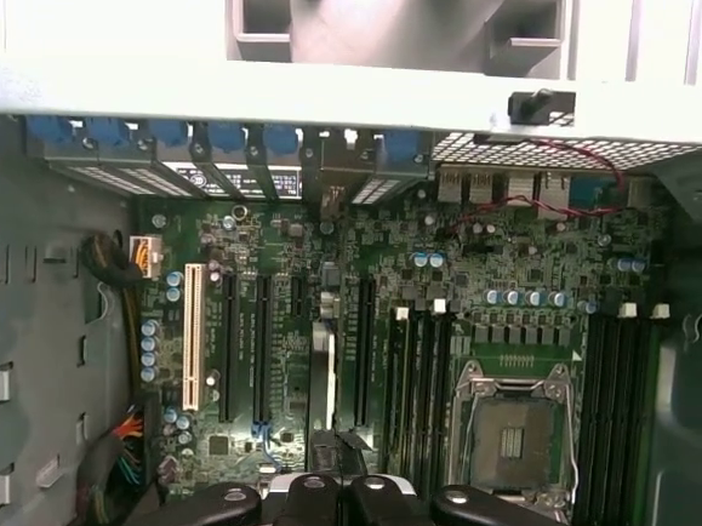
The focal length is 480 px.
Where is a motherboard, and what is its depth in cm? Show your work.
Pixel: (420, 324)
Endpoints: (142, 329), (650, 346)
Size in pixels = √((650 − 142)² + (346 − 329)²) = 508 px
True size ≈ 31.1 cm
Depth = focal length × true size ÷ size in pixels = 480 × 31.1 ÷ 508 = 29.4 cm
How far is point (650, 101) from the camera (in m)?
0.137
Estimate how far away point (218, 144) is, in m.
0.168
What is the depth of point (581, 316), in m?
0.295
